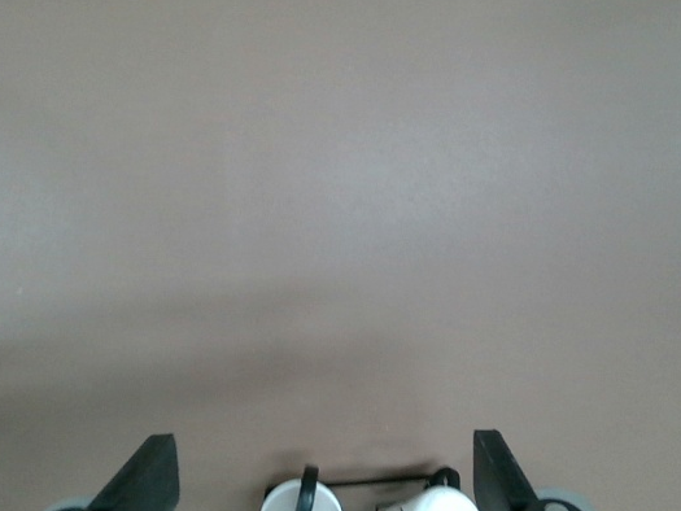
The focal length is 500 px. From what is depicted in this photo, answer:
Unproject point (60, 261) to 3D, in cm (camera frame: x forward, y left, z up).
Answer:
(61.0, 33.5, -0.7)

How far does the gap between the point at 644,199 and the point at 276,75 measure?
0.473m

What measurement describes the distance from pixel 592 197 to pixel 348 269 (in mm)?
313

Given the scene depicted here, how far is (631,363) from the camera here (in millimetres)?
621

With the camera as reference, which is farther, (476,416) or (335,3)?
(476,416)

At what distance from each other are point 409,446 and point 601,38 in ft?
1.822

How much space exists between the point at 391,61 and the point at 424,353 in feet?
1.166

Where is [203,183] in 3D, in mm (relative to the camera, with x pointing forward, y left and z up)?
(603, 163, 85)

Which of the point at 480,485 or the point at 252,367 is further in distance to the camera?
the point at 252,367

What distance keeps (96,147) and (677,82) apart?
2.315 feet

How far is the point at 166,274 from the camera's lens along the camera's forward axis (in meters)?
0.612

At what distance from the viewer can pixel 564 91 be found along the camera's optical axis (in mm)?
596

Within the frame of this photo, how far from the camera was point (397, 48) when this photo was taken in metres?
0.591

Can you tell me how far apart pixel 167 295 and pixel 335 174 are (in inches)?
9.80

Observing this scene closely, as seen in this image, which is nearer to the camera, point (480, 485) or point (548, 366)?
point (480, 485)

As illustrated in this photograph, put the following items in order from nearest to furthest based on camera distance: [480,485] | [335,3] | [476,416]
1. [480,485]
2. [335,3]
3. [476,416]

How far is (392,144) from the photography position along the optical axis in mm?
600

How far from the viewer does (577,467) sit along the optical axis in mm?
632

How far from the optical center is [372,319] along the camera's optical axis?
0.617 meters

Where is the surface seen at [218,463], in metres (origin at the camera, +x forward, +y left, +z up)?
(0.630, 0.152, -0.261)

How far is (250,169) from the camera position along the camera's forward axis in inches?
23.71

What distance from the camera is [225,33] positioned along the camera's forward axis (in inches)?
23.23

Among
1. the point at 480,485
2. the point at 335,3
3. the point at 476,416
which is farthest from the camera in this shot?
the point at 476,416
